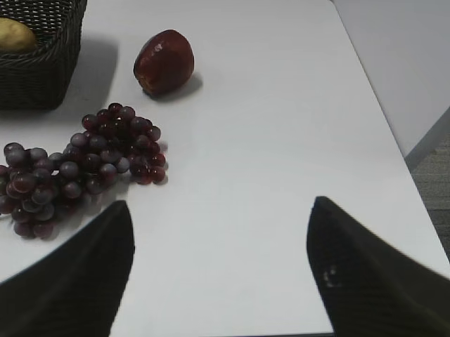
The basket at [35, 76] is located 0.37 m from the end effector's fingertips.
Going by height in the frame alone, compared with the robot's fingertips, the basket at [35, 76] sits higher.
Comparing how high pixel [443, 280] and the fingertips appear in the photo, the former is lower.
